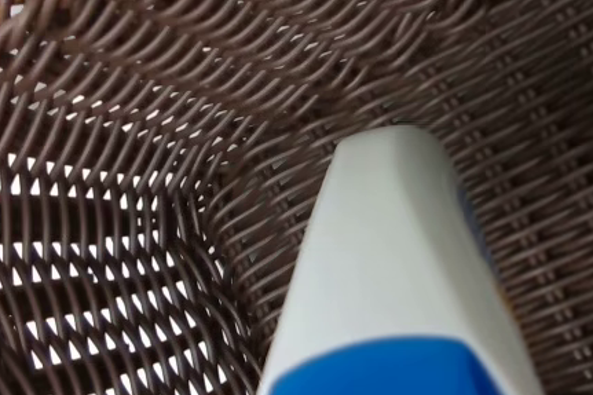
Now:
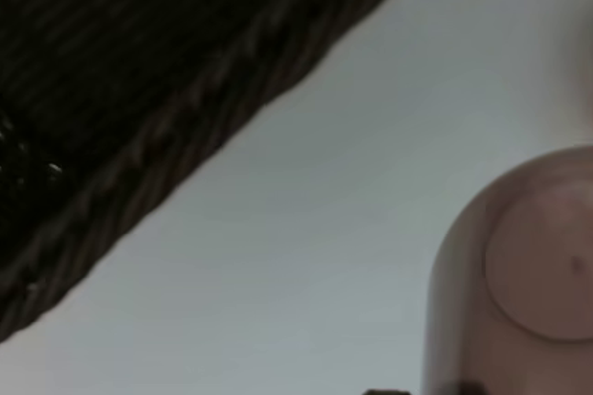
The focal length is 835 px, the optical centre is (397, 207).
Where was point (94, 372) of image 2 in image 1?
out of view
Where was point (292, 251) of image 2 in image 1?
out of view
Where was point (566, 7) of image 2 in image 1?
out of view
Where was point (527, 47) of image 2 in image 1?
out of view
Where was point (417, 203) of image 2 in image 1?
out of view
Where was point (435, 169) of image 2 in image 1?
out of view
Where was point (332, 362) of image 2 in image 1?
out of view
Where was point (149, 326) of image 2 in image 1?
out of view
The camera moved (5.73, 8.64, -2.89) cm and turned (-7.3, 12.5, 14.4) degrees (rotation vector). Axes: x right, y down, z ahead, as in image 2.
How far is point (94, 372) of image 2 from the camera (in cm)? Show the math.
In image 1: out of view, so can't triangulate
Depth ~ 33.4 cm
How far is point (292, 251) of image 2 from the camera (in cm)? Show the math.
In image 1: out of view, so can't triangulate
Depth ~ 30.7 cm
